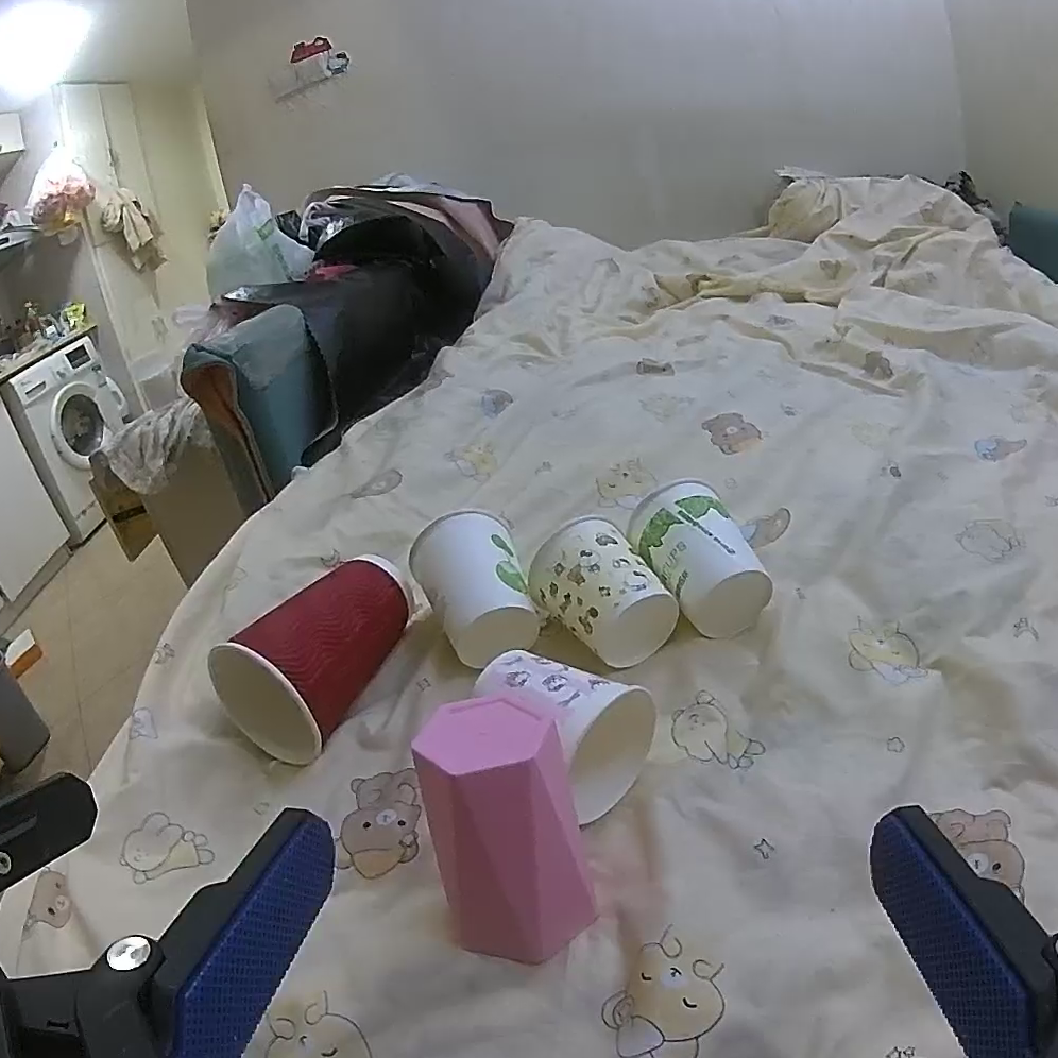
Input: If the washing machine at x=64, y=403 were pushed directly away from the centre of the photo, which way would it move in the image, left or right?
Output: Left.
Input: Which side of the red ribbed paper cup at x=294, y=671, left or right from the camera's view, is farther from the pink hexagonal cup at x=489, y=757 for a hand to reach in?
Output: Left.
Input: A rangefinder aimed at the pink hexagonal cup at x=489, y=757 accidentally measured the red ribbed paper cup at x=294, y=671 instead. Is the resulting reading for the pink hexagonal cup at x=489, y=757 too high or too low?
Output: Too high.
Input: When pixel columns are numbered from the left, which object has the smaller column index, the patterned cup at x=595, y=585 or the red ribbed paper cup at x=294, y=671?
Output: The red ribbed paper cup.
